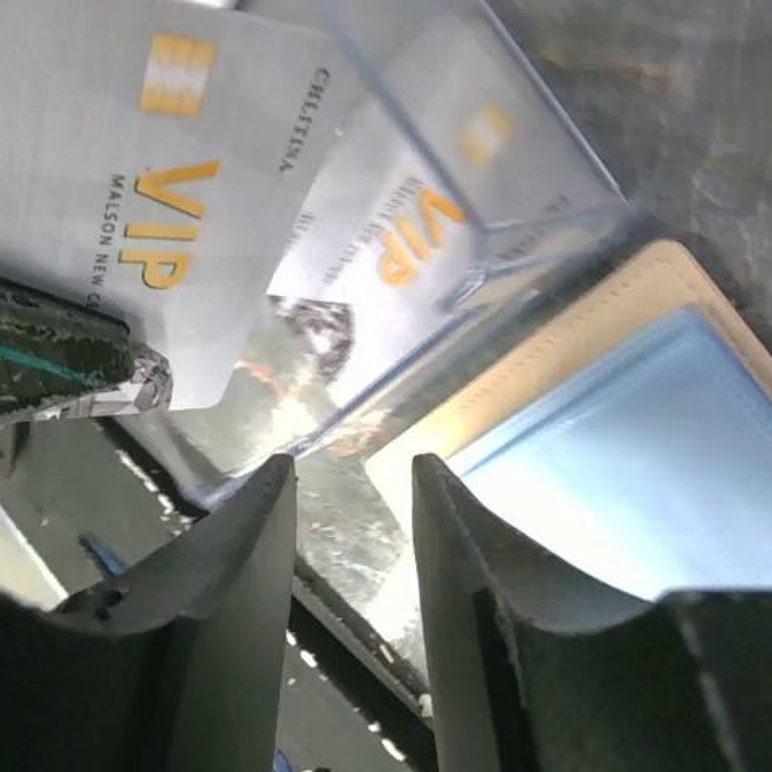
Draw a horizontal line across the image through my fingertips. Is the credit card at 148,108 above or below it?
Above.
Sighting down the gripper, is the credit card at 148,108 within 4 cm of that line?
No.
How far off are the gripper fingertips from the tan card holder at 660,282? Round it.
About 7 cm.
